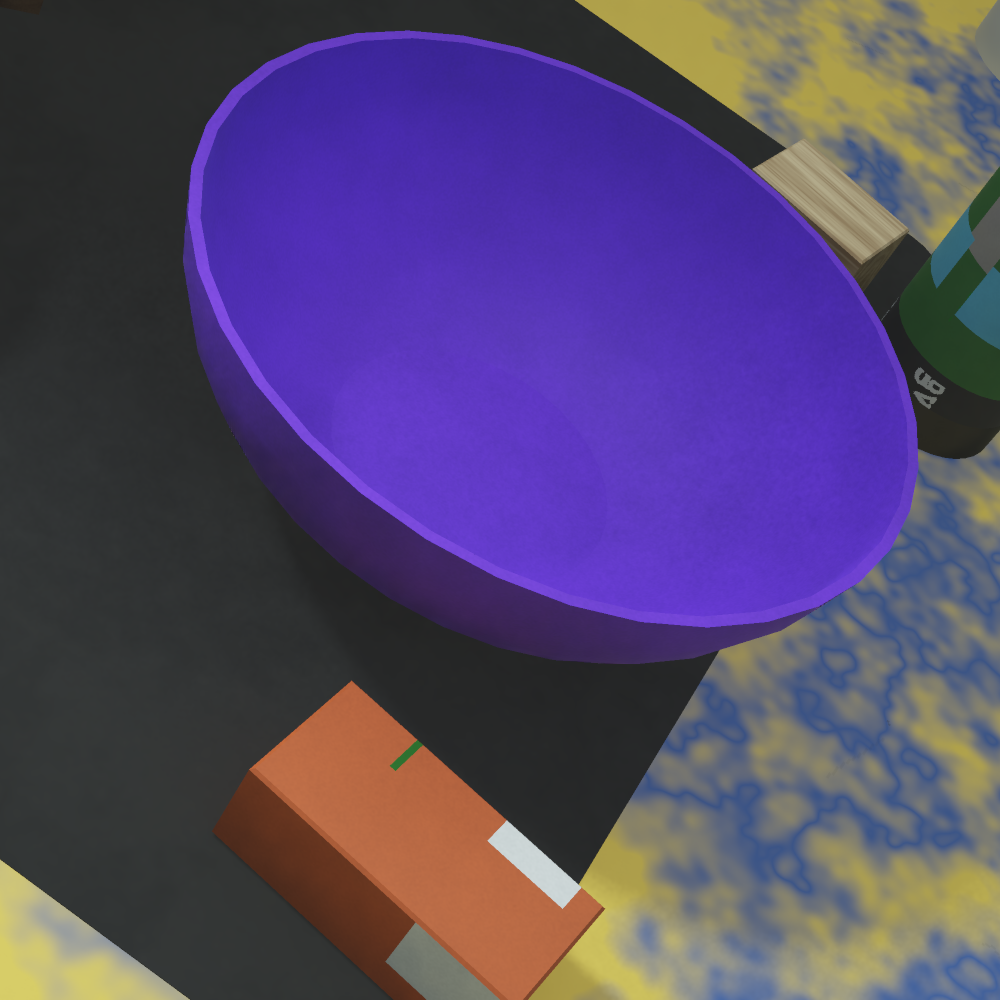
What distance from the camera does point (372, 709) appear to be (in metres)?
0.47

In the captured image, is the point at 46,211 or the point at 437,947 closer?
the point at 437,947

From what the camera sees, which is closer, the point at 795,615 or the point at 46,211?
the point at 795,615

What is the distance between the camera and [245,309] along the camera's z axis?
0.55 metres

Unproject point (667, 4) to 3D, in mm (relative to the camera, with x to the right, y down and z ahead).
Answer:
(61, -180, 773)

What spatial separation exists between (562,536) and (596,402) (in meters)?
0.05

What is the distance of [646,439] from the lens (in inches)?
23.59

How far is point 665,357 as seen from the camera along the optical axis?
60.8cm

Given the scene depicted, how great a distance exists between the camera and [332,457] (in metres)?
0.46

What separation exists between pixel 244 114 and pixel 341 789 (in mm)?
178

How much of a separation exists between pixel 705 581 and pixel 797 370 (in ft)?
0.24

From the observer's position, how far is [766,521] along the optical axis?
1.870 feet

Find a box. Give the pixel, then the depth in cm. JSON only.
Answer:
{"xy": [402, 860], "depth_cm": 45.0}

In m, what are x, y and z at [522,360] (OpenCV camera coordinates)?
(0.006, -0.039, 0.604)

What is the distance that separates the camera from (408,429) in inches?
22.40

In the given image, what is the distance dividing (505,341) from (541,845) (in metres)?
0.16

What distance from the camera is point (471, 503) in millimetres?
561

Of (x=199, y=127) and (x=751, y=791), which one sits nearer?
(x=751, y=791)
